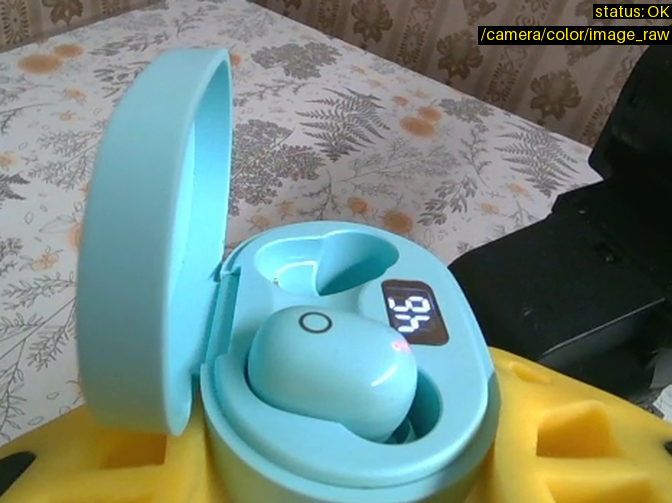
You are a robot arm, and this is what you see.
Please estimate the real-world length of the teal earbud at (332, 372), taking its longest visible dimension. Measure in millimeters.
21
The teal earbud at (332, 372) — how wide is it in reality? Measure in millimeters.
13
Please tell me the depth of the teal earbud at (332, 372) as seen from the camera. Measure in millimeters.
64
